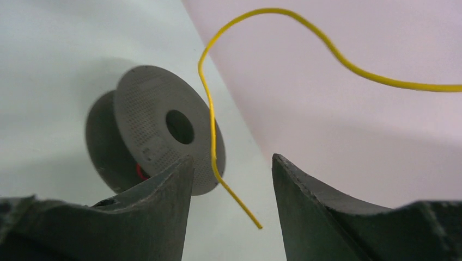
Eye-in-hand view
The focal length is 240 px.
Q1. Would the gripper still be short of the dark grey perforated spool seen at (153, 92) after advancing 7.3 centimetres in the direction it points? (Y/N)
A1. Y.

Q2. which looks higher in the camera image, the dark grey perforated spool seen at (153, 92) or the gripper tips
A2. The dark grey perforated spool seen at (153, 92).

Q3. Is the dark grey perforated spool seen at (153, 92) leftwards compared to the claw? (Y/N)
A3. Y.

